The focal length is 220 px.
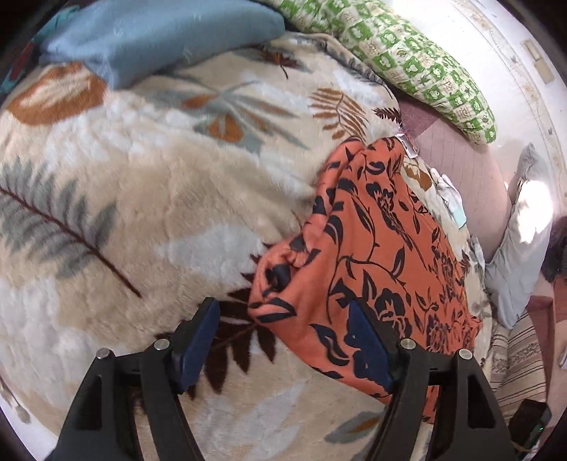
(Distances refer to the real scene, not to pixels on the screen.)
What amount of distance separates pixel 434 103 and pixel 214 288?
534 millimetres

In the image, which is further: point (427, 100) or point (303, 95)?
point (427, 100)

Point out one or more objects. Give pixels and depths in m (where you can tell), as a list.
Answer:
- leaf-patterned blanket [142,220]: 0.107 m
- blue pillow [152,35]
- grey pillow [514,255]

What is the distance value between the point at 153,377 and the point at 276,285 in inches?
3.46

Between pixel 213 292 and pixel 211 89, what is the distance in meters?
0.191

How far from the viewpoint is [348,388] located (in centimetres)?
15.1

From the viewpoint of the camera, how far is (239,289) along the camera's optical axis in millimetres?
132

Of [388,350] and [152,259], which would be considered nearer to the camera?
[388,350]

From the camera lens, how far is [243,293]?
133 millimetres

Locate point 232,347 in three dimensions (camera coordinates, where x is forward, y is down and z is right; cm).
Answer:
(12.0, 6.2, -3.1)

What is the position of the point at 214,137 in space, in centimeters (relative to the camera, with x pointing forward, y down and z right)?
(15.4, -8.6, -5.5)

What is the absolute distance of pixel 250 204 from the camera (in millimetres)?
139

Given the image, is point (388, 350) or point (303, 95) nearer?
point (388, 350)

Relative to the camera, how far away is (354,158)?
0.199 meters

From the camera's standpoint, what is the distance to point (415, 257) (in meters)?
0.200

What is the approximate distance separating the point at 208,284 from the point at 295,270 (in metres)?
0.053

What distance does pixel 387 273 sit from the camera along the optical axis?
164mm

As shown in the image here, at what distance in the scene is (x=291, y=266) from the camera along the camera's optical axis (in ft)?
0.438
